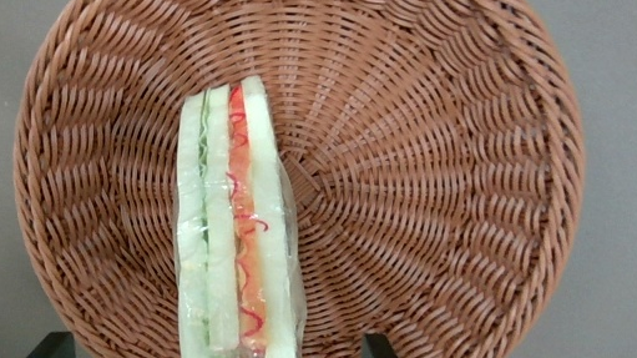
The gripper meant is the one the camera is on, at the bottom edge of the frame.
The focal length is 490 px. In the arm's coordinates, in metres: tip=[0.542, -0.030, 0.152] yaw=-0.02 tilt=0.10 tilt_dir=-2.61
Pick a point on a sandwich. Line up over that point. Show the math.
Sandwich: at (232, 236)
Spot straight below the gripper: (236, 290)
Offset right in the picture ~ -0.003 m
Offset up in the picture ~ 0.018 m
Picture right, in the arm's axes = (cos(yaw), sin(yaw)) = (cos(-0.02), sin(-0.02)) = (1.000, -0.020)
Picture up, in the arm's axes = (-sin(yaw), cos(yaw)) = (0.020, 1.000)
Move = offset right * picture right + offset up * picture up = -0.003 * (1.000, -0.020) + 0.018 * (0.020, 1.000) = (-0.003, 0.018) m
Target = tip + move = (0.542, -0.030) + (-0.003, 0.018) = (0.539, -0.012) m
Length of the move = sqrt((-0.003)**2 + 0.018**2) = 0.018 m
Lined up before the move (within 0.02 m)? 0.018 < 0.02, so yes
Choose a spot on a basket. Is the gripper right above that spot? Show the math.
Basket: at (429, 130)
Spot straight below the gripper: (236, 290)
Offset right in the picture ~ 0.100 m
Offset up in the picture ~ 0.057 m
Picture right, in the arm's axes = (cos(yaw), sin(yaw)) = (cos(-0.02), sin(-0.02)) = (1.000, -0.020)
Picture up, in the arm's axes = (-sin(yaw), cos(yaw)) = (0.020, 1.000)
Move = offset right * picture right + offset up * picture up = 0.100 * (1.000, -0.020) + 0.057 * (0.020, 1.000) = (0.101, 0.055) m
Target = tip + move = (0.542, -0.030) + (0.101, 0.055) = (0.643, 0.025) m
Length of the move = sqrt(0.101**2 + 0.055**2) = 0.115 m
Lined up (within 0.02 m)? 0.115 >= 0.02, so no
